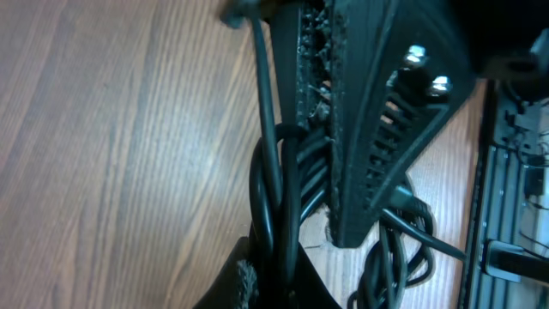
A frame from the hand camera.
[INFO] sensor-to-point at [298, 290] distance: 6.6 centimeters
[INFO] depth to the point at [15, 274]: 29.8 centimeters
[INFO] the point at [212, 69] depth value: 35.9 centimeters
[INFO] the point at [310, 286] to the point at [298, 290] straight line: 0.4 centimeters
